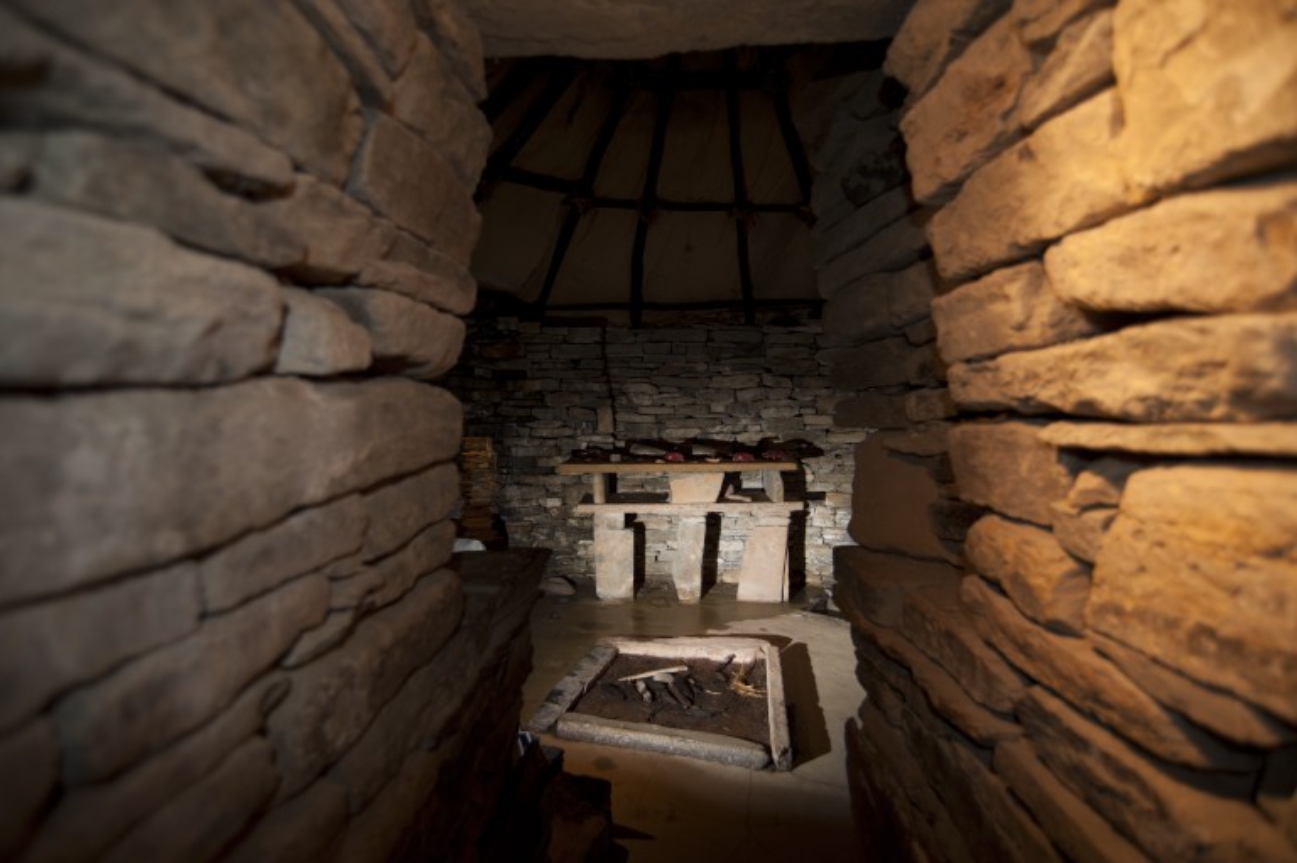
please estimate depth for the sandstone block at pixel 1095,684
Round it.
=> I'd estimate 75cm.
